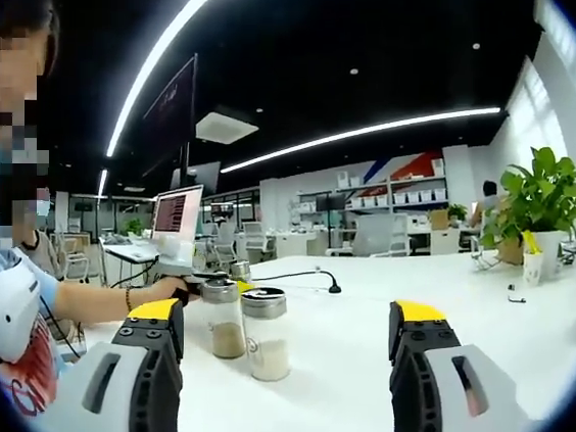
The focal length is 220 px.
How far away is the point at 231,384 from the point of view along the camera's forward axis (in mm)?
208

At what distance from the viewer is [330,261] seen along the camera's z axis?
1.097 meters

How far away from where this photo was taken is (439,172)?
13.027ft

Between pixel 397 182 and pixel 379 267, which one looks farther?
pixel 397 182

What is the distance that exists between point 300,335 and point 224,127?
135.53 inches

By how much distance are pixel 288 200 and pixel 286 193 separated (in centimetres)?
20.3

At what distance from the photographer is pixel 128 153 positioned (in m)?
3.673

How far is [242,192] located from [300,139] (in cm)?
233.4

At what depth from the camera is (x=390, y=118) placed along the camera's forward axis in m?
3.192

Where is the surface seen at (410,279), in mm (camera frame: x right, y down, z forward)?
(404, 215, 614)

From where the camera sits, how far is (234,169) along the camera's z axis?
5.190 m

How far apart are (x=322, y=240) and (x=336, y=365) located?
432.1 centimetres

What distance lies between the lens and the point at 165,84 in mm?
1999

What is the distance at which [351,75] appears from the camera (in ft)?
6.953

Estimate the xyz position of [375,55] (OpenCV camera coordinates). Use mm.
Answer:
(951, -1725, 1716)

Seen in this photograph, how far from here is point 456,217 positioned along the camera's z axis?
2.287 metres

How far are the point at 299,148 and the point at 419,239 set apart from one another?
9.592 feet

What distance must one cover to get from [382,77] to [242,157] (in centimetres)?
357.9

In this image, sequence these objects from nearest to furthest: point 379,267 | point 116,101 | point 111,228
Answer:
1. point 379,267
2. point 116,101
3. point 111,228

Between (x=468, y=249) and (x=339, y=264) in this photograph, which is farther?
(x=468, y=249)

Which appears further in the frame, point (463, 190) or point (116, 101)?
point (463, 190)

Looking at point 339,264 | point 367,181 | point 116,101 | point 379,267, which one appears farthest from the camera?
point 367,181

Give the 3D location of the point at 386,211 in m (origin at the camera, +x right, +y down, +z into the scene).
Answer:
(2.342, -0.081, 4.765)
